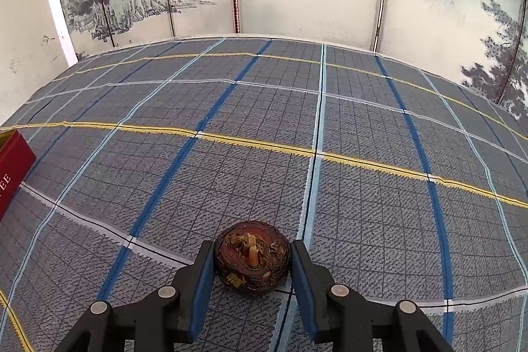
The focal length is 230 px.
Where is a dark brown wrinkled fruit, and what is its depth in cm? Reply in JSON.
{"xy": [252, 250], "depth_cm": 10.1}
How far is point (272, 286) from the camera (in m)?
0.101
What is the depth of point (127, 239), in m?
0.134
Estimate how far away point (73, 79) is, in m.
0.391
